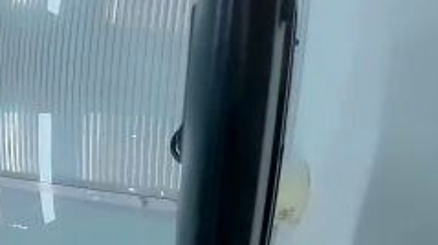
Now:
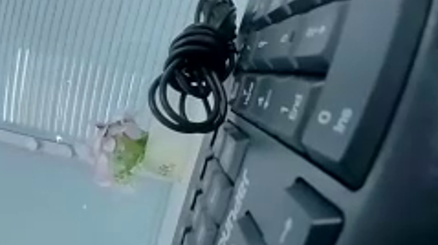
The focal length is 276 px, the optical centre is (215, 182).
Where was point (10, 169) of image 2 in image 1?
[92, 226]
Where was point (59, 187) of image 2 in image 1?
[142, 238]
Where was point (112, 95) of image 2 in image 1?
hidden
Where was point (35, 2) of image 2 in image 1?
[99, 66]
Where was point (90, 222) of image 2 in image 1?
out of view
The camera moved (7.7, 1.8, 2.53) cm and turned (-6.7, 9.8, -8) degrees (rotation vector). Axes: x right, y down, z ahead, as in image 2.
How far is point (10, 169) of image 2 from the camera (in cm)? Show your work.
In image 1: (92, 226)
Lens distortion: too large to triangulate
Estimated depth ≈ 64.0 cm
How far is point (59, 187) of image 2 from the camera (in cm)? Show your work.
In image 1: (142, 238)
Lens distortion: too large to triangulate
Estimated depth ≈ 67.6 cm
